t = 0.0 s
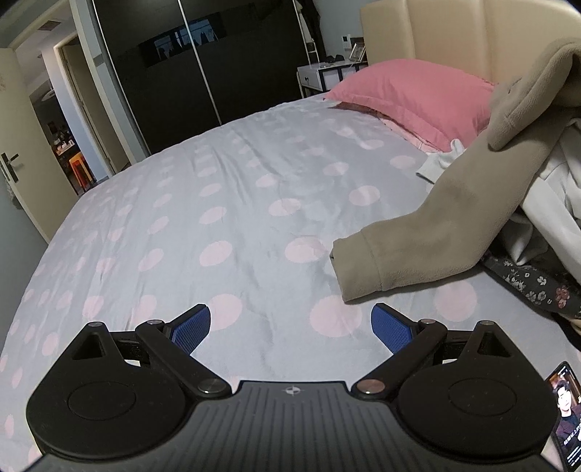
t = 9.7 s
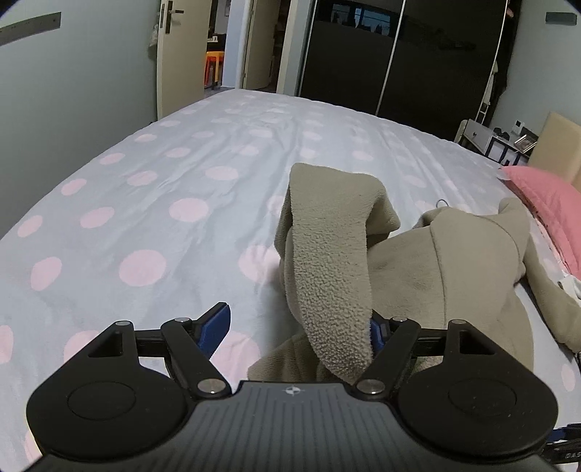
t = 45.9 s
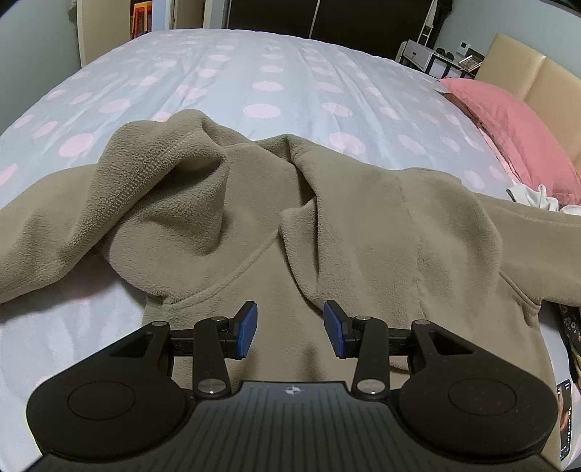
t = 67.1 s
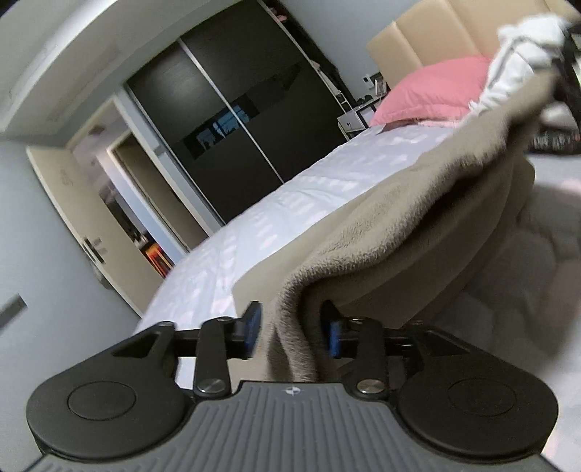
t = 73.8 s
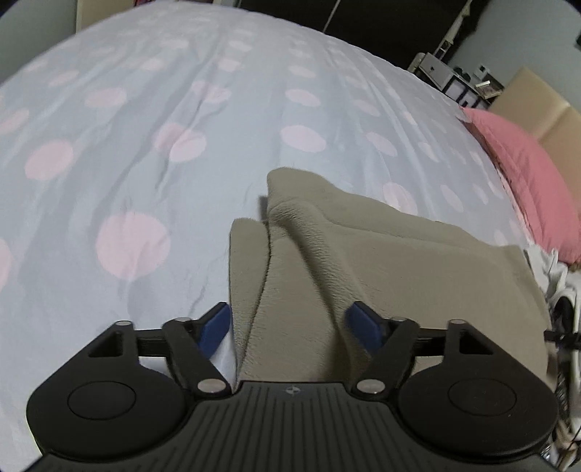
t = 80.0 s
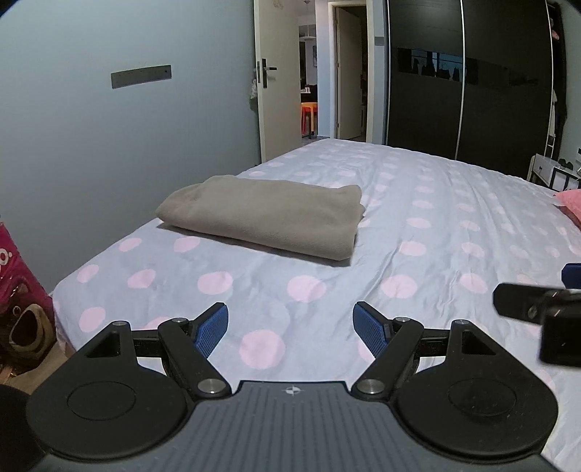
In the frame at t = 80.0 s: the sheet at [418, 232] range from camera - 656 millimeters
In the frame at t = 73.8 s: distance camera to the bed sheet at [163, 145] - 283 millimeters
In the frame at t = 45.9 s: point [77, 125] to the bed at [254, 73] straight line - 458 millimeters
